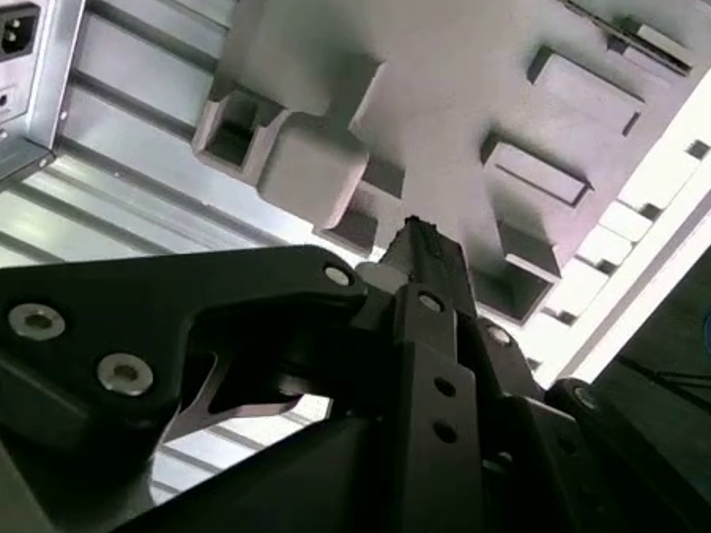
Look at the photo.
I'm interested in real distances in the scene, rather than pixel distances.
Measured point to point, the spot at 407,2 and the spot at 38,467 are 28 cm apart.
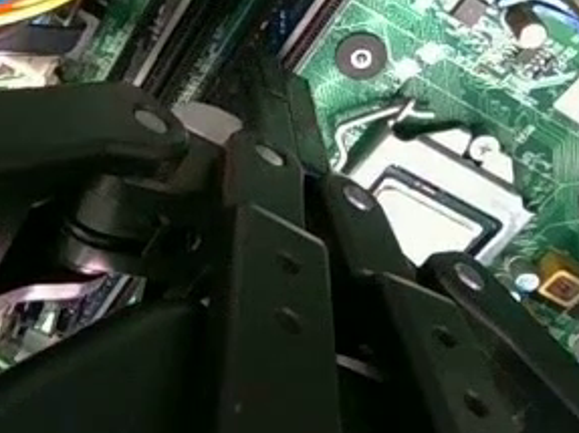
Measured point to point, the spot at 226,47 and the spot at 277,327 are 10 cm apart.
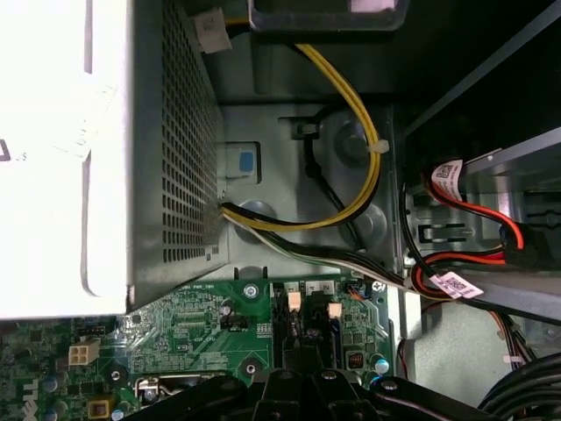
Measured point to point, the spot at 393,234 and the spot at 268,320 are 9 cm apart.
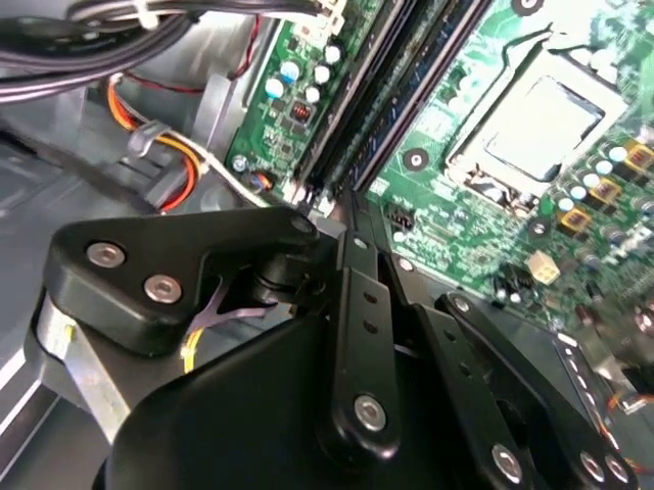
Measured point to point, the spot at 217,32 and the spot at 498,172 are 14 cm apart.
